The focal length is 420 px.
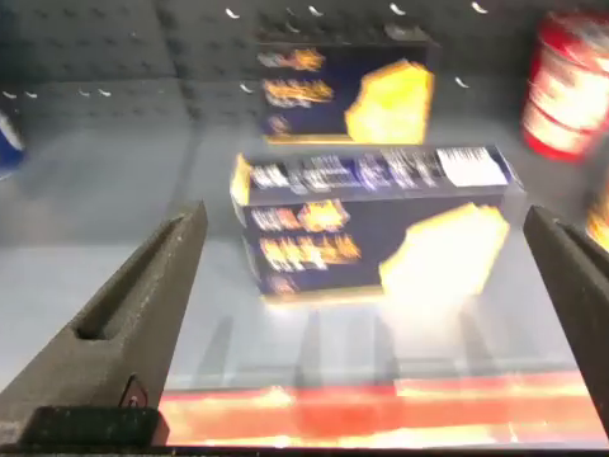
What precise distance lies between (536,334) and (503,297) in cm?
3.3

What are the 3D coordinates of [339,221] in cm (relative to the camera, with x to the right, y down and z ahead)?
(2.0, -0.4, 23.7)

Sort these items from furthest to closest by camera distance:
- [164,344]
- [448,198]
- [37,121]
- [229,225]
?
[37,121]
[229,225]
[448,198]
[164,344]

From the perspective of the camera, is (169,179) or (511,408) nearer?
(511,408)

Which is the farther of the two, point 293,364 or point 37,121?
point 37,121

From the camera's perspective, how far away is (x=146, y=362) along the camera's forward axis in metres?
0.085

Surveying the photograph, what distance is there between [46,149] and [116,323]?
1.478ft

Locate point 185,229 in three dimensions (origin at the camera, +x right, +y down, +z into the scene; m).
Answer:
(-0.030, 0.000, 0.109)

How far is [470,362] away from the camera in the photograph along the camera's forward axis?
0.267 meters

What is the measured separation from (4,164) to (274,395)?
1.206 ft

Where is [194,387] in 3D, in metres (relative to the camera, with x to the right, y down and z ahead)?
(-0.069, 0.101, 0.269)

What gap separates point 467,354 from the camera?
27.0cm

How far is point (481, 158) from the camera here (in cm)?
24.7

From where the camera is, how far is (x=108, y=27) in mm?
377

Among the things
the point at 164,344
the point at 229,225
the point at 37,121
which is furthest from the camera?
the point at 37,121

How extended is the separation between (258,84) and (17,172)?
0.859ft

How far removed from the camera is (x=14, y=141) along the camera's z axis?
1.458ft

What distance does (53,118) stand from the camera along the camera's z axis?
0.452 metres

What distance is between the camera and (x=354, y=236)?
0.246 metres

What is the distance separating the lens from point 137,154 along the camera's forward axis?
438 millimetres

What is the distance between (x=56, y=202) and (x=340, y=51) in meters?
0.292

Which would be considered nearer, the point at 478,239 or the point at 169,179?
the point at 478,239

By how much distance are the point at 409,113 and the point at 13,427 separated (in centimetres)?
38.0
